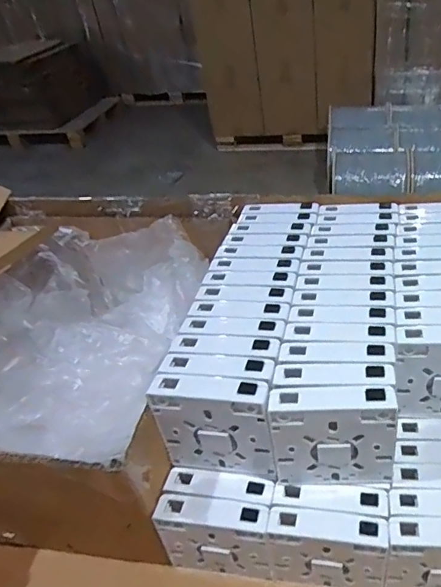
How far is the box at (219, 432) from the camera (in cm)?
35.2
